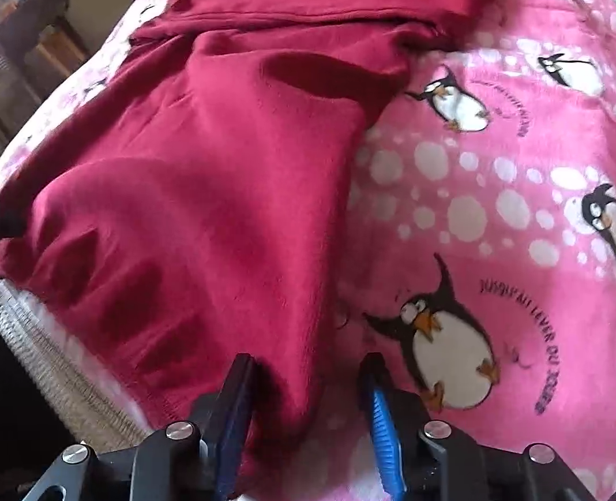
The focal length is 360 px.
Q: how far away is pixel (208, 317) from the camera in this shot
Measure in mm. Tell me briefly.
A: Seen from the camera, pixel (208, 317) lies at a depth of 151 mm.
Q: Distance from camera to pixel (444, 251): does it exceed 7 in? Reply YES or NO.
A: NO
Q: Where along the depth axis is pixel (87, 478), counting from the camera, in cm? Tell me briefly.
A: The distance between the lens and pixel (87, 478) is 5.5 cm.
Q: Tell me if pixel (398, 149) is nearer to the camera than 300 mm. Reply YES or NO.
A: YES
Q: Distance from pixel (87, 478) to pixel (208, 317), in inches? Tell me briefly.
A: distance from pixel (208, 317) to pixel (87, 478) is roughly 3.9 in
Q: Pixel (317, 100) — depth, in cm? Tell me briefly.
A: Pixel (317, 100) has a depth from the camera of 15.8 cm.
